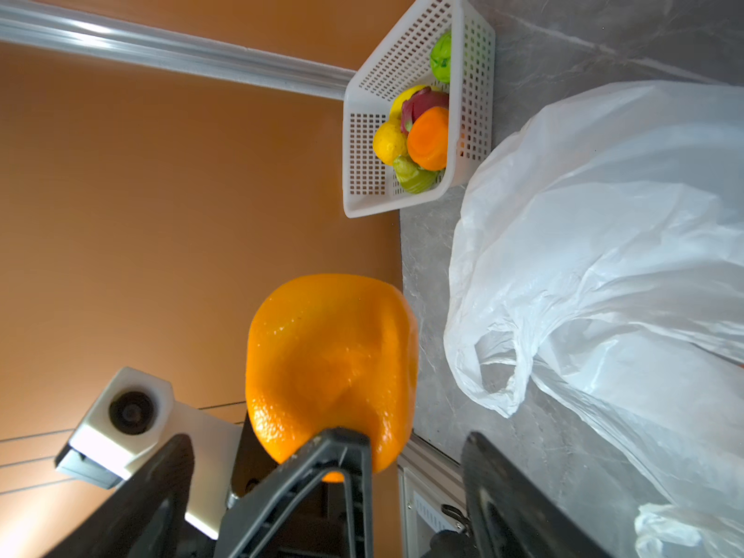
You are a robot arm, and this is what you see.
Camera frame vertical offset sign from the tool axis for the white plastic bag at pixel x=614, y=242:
up
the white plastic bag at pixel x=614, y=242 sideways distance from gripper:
right: 7.3 inches
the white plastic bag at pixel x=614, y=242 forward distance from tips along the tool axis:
4.7 inches
